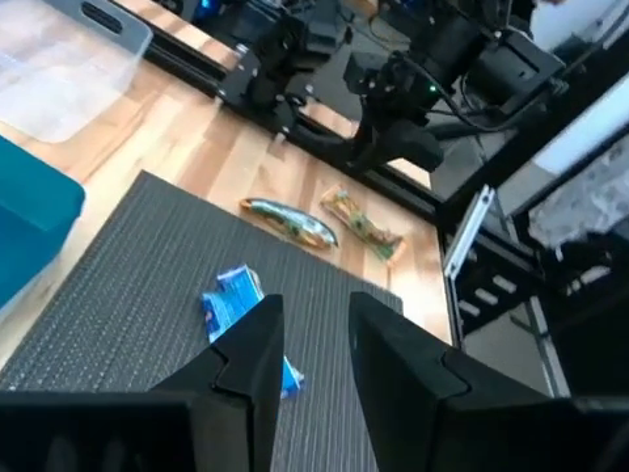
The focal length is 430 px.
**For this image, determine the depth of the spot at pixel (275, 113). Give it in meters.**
0.648 meters

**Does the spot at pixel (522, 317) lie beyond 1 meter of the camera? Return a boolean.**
True

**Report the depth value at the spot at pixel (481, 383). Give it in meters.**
0.063 meters

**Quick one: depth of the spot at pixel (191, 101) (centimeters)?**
60.4 centimeters

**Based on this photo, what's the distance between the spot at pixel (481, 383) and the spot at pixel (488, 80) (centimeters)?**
42.9 centimeters

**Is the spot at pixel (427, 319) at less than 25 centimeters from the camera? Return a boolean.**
False

